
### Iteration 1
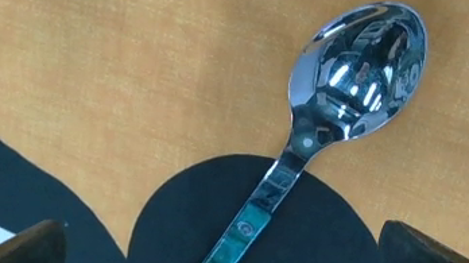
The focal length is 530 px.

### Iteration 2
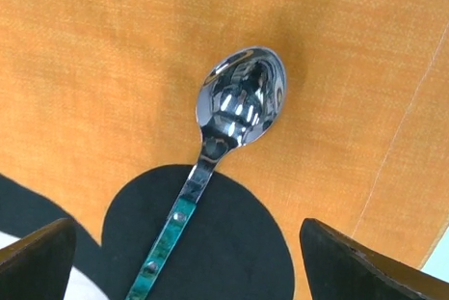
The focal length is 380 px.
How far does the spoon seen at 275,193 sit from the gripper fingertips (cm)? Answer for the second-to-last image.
7.4 cm

